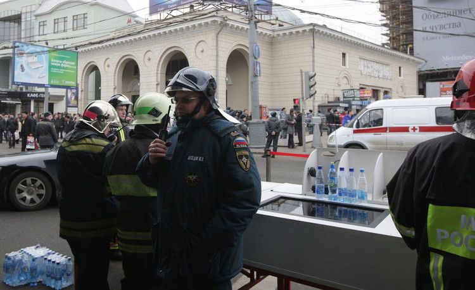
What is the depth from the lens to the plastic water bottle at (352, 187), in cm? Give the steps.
Edges: (351, 167), (352, 203)
True size across the view ≈ 34.1 cm
Apparent size = √((352 - 351)² + (203 - 167)²) = 36 px
Focal length ≈ 380 px
Depth = focal length × true size / apparent size = 380 × 34.1 / 36 = 359.9 cm
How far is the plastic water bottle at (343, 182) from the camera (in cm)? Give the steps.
Edges: (342, 167), (342, 201)
True size across the view ≈ 32.8 cm
Apparent size = 201 - 167 = 34 px
Depth = focal length × true size / apparent size = 380 × 32.8 / 34 = 366.6 cm
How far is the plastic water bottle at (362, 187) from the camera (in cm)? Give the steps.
Edges: (361, 168), (362, 202)
True size across the view ≈ 32.9 cm
Apparent size = √((362 - 361)² + (202 - 168)²) = 34 px
Depth = focal length × true size / apparent size = 380 × 32.9 / 34 = 367.7 cm
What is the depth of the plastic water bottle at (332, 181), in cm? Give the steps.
Edges: (332, 162), (332, 200)
True size across the view ≈ 37.4 cm
Apparent size = 200 - 162 = 38 px
Depth = focal length × true size / apparent size = 380 × 37.4 / 38 = 374.0 cm
